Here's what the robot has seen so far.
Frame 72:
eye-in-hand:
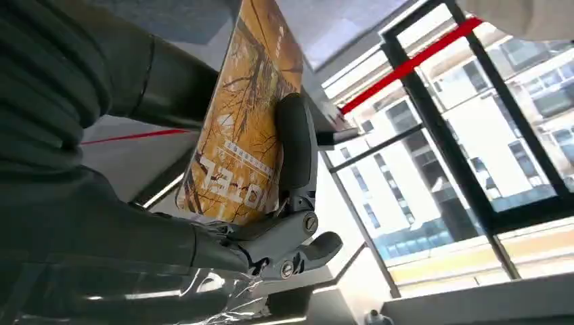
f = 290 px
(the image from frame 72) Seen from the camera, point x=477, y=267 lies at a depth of 3.4 meters.
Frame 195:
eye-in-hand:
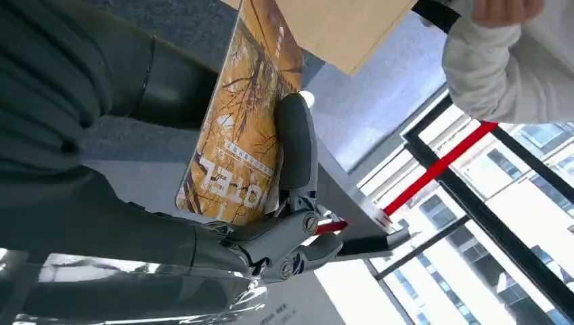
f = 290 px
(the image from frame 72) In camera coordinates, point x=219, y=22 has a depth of 1.8 meters.
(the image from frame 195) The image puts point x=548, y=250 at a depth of 2.8 meters.
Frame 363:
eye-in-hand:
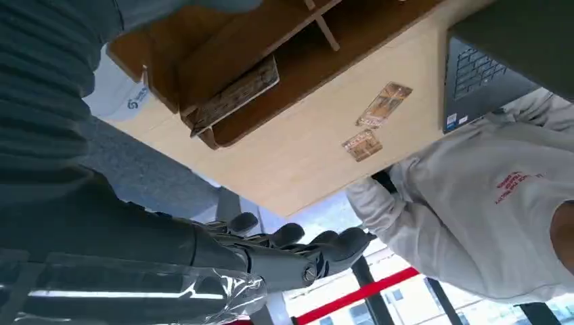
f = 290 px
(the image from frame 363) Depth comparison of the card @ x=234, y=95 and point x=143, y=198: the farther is point x=143, y=198.
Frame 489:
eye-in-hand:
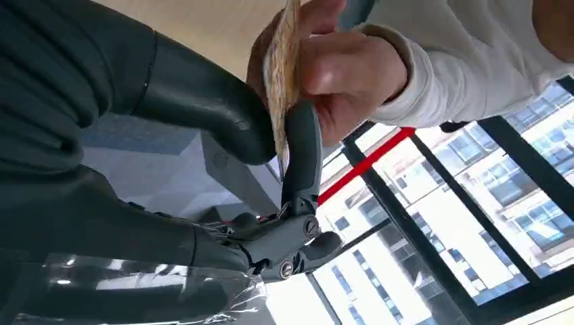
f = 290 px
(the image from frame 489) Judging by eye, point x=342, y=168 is 4.1 meters from the camera.
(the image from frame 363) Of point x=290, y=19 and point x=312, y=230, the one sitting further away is point x=312, y=230.
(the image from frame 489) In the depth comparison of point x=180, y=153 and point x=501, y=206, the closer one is point x=180, y=153.
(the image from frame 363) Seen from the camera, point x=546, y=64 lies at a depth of 0.3 meters.
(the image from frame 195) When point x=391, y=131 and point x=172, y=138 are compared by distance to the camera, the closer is point x=172, y=138.
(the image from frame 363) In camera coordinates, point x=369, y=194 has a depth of 0.7 meters.
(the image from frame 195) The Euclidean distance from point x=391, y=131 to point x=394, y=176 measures 0.7 meters.
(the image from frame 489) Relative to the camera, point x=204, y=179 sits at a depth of 2.7 meters.
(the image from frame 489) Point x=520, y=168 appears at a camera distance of 3.0 meters.
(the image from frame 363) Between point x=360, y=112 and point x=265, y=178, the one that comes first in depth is point x=360, y=112.
